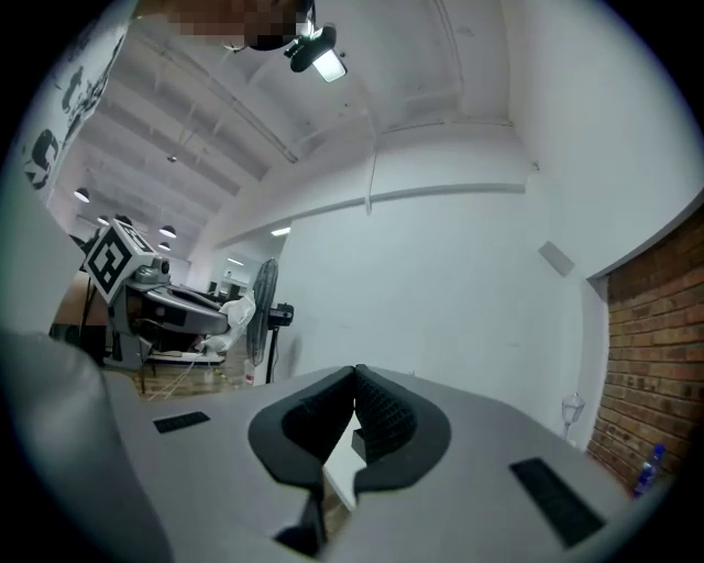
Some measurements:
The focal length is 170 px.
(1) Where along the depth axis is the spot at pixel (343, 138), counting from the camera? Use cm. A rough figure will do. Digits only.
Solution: 218
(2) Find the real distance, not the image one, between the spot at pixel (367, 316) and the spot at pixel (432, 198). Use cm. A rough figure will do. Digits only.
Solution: 113
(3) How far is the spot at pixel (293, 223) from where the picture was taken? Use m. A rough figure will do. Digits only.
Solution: 2.07
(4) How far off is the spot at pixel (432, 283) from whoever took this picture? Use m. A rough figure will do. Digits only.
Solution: 1.09
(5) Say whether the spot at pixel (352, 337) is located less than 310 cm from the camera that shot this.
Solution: yes
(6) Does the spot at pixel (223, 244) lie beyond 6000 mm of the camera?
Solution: no
